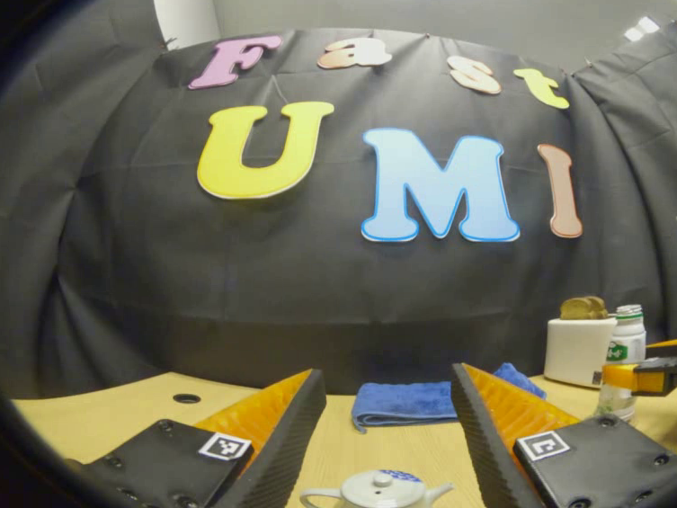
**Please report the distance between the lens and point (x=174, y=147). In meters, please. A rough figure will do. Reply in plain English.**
The camera sees point (x=174, y=147) at a depth of 0.67 meters.

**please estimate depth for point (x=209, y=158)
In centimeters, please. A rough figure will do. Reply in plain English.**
The depth of point (x=209, y=158) is 66 centimeters.

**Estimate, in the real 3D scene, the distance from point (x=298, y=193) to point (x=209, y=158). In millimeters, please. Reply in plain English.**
The Euclidean distance from point (x=298, y=193) to point (x=209, y=158) measures 280 millimeters.

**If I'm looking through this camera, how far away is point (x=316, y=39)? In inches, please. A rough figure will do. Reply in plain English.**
Point (x=316, y=39) is at a depth of 32 inches.

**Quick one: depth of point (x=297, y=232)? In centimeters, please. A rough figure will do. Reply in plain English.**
From the lens, point (x=297, y=232) is about 61 centimeters away.

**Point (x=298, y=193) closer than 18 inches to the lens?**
No.

